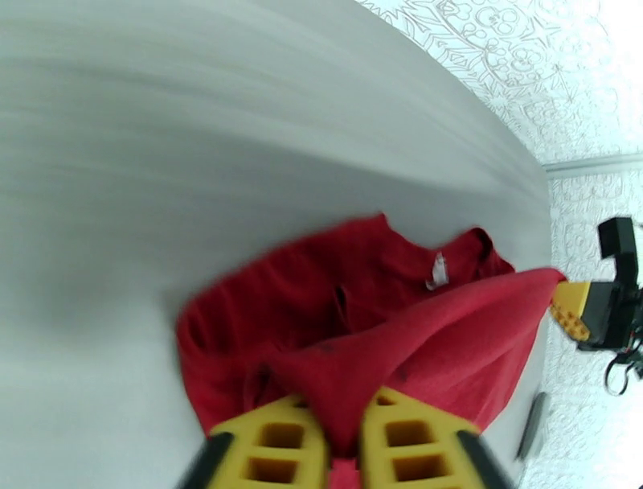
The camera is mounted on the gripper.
What about the red cloth @ 333,318, within 6.4cm of the jaw tips?

nope

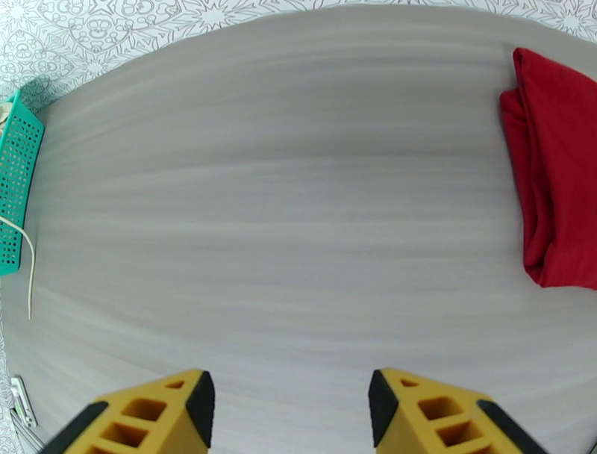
What about the cloth @ 548,114, within 42cm of the jaw tips?

yep

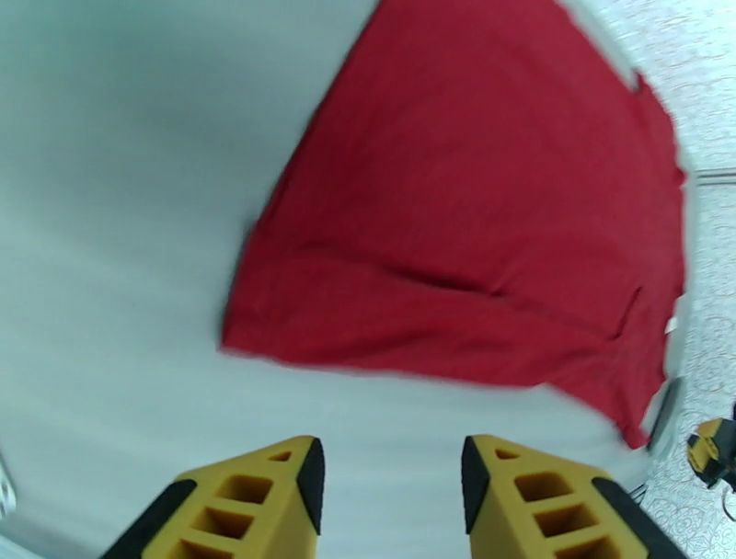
What about the red cloth @ 471,218, within 15cm of the jaw tips?

nope

